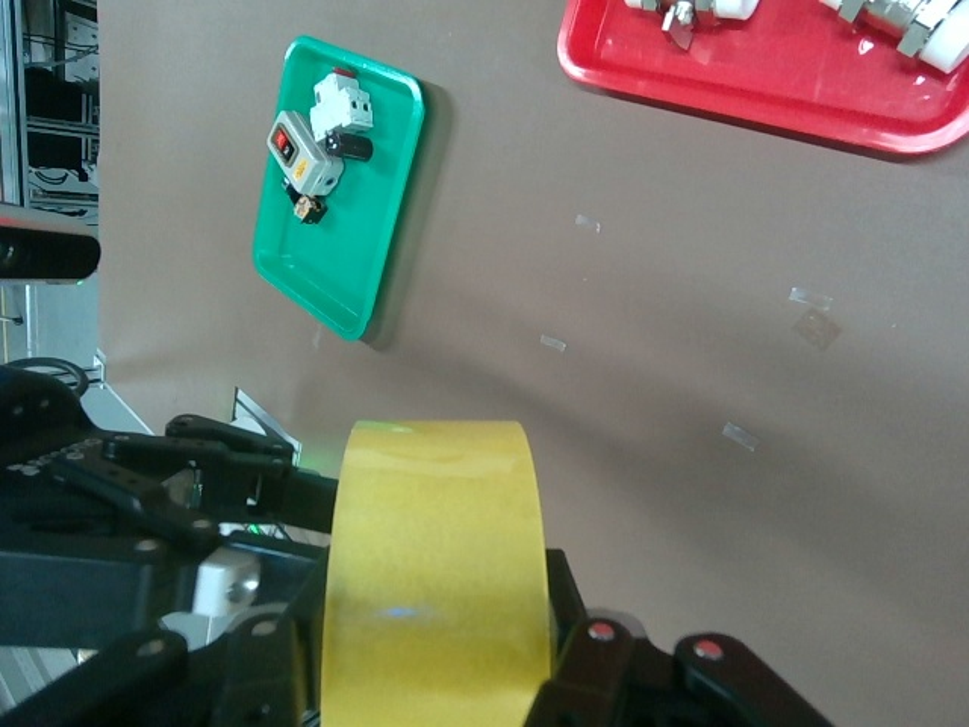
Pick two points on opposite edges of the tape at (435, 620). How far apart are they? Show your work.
True size ≈ 4.7 cm
Edge pixels: (329, 574), (545, 574)
Apparent size = 545 - 329 = 216 px
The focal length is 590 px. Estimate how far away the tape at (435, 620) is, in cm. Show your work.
Distance = focal length * true size / apparent size = 590 * 4.7 / 216 = 12.8 cm
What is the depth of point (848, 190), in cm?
44.2
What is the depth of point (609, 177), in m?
0.556
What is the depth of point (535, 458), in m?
0.660
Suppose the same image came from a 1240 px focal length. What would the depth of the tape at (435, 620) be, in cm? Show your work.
Distance = focal length * true size / apparent size = 1240 * 4.7 / 216 = 27.0 cm
